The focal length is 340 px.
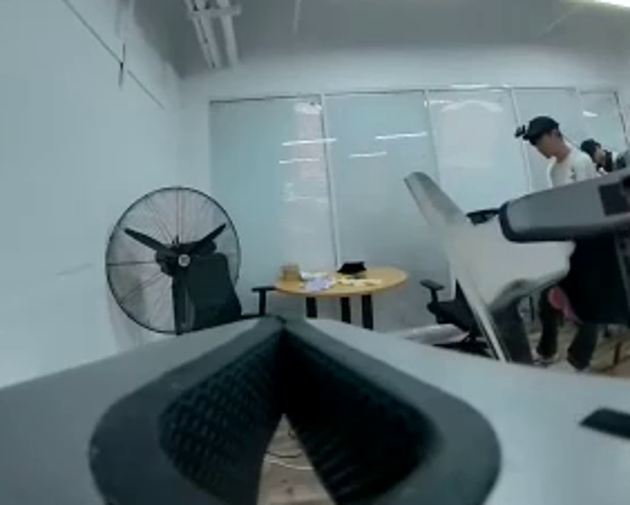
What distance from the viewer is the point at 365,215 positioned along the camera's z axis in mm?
3244

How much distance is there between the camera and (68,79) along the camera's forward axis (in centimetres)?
102.6

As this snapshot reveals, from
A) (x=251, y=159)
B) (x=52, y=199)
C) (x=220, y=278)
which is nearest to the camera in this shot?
(x=52, y=199)

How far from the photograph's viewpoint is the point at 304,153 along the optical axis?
3.112 metres

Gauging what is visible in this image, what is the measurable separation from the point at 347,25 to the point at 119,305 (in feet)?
10.907

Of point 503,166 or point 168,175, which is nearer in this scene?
point 168,175

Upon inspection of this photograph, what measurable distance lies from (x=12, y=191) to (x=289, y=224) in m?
2.466

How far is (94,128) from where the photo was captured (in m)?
1.307

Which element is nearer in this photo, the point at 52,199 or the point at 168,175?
the point at 52,199

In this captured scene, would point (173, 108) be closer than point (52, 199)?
No

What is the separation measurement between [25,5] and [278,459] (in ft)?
7.695

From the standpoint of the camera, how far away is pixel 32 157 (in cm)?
87.8

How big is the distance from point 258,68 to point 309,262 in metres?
1.987

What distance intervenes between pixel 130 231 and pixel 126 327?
526 millimetres

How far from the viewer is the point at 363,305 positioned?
253.1 cm

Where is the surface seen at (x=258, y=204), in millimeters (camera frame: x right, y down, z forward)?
(-529, -435, 3102)

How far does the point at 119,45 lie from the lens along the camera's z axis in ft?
4.817

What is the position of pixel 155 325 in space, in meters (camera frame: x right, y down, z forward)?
(-0.839, 0.424, 1.750)

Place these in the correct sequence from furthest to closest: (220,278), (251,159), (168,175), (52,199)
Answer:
(251,159), (168,175), (220,278), (52,199)

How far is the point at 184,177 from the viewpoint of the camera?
295.4 cm

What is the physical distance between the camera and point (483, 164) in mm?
3377

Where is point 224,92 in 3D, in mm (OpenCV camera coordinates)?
(-881, -1528, 2929)

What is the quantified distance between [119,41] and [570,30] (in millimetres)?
5438
